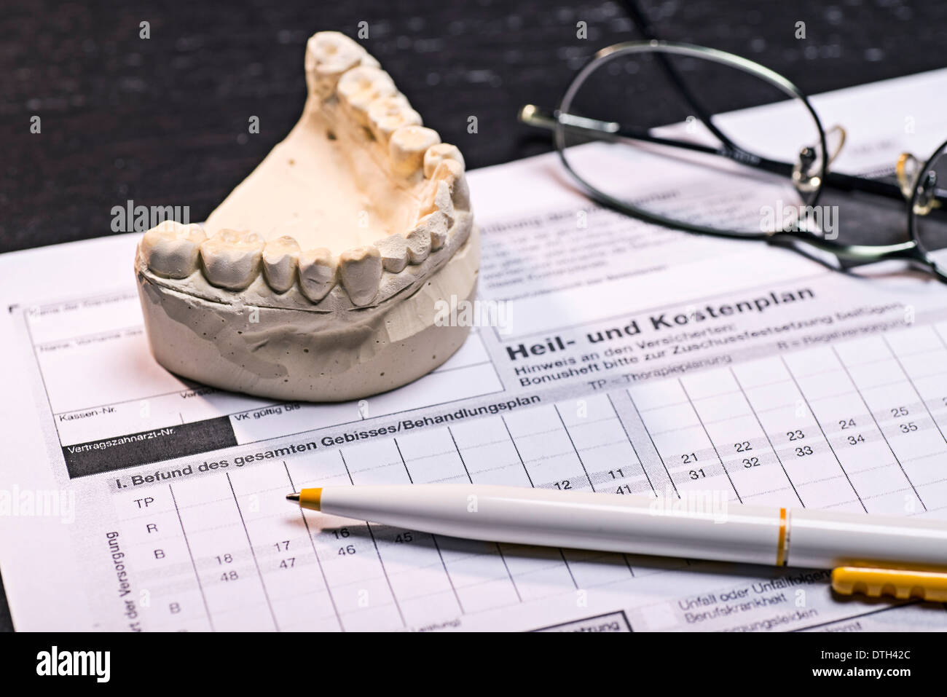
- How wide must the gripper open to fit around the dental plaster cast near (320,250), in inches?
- Around 2.4 in, I'd say.
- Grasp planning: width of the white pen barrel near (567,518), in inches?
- Just about 0.4 in.
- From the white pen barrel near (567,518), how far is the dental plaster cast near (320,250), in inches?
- 2.5 in
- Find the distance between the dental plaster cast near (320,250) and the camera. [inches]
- 12.0 in or so.
